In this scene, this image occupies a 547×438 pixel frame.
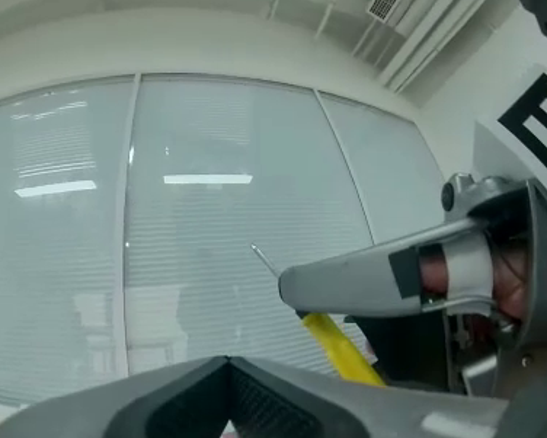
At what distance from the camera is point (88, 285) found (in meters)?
0.511

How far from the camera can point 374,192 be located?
113.8cm

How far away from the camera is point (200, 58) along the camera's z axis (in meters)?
1.168

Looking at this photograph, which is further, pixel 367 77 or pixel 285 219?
pixel 367 77

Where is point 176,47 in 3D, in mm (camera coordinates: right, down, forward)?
(-563, -1149, 1167)

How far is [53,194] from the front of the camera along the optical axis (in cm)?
57.1

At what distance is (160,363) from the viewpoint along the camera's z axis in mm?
511

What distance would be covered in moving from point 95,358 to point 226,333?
42.4 centimetres

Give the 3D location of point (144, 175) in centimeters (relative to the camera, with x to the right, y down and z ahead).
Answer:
(-48.2, -18.0, 74.2)

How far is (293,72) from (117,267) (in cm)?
156.6

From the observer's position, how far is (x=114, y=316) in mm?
509

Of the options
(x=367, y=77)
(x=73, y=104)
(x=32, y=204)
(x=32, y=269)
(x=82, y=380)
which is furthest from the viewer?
(x=367, y=77)

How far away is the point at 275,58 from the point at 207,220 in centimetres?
134.8

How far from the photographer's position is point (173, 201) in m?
0.742

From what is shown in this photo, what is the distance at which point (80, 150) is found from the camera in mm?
681

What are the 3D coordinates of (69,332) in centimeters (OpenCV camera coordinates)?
(-61.0, 34.2, 42.9)

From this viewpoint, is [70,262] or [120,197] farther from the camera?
[120,197]

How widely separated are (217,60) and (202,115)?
1.846 ft

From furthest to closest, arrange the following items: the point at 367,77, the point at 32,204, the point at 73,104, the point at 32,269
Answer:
1. the point at 367,77
2. the point at 73,104
3. the point at 32,204
4. the point at 32,269

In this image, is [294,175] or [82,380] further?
[294,175]

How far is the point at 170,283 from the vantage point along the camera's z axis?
62.4 cm

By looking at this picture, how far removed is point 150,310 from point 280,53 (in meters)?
1.840

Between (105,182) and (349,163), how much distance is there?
113.7 centimetres
